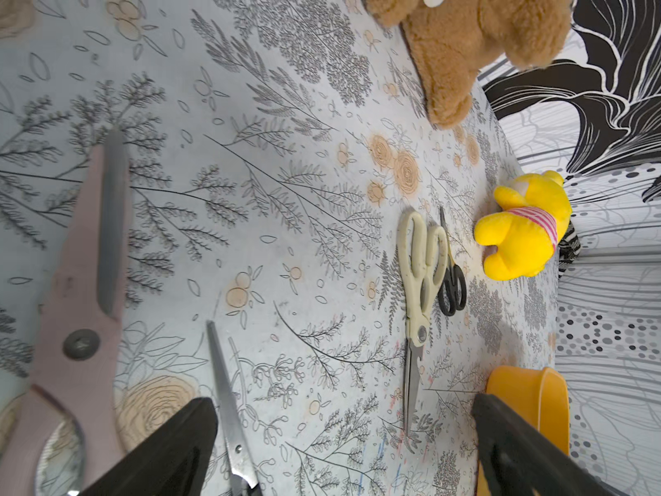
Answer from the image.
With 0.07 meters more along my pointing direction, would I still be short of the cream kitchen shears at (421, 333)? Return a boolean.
true
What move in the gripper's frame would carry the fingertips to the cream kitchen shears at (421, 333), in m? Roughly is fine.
0.08 to the right, 0.10 down, 0.15 forward
